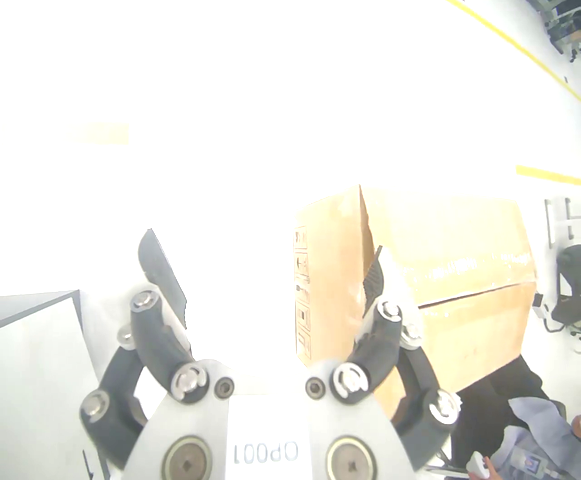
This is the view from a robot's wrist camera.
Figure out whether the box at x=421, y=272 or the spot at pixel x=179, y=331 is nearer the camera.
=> The spot at pixel x=179, y=331.
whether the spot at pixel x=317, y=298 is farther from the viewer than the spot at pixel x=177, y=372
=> Yes.
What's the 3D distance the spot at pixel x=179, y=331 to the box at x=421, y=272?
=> 9.0 inches.
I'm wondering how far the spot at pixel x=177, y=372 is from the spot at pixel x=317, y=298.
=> 9.4 inches.
